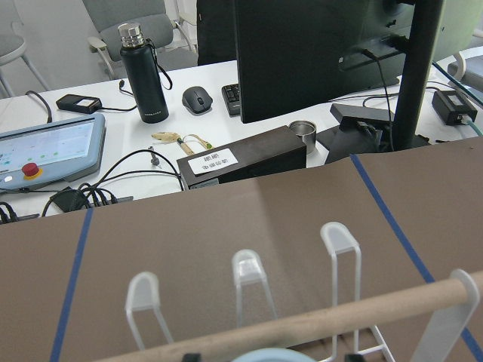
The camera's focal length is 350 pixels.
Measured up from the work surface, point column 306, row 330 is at 17.3 centimeters.
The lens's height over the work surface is 34.8 centimeters.
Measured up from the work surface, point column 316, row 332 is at 17.1 centimeters.
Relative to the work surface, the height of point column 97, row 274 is 0.0 centimeters.
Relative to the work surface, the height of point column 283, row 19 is 18.6 centimeters.
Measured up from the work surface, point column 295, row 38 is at 15.5 centimeters.
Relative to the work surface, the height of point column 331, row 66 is 9.3 centimeters.
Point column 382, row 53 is 8.8 centimeters above the work surface.
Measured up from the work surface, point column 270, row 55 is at 13.9 centimeters.
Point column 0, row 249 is 0.0 centimeters above the work surface.
